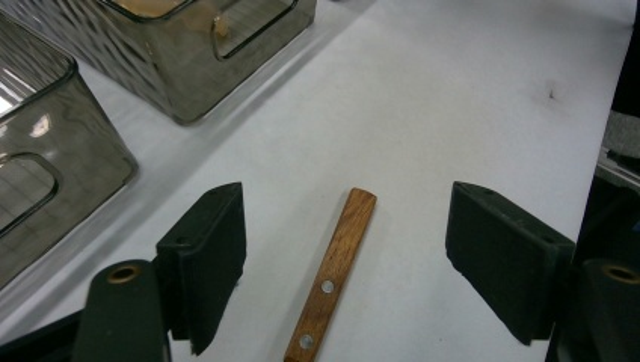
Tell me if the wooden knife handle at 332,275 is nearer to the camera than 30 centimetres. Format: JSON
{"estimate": true}
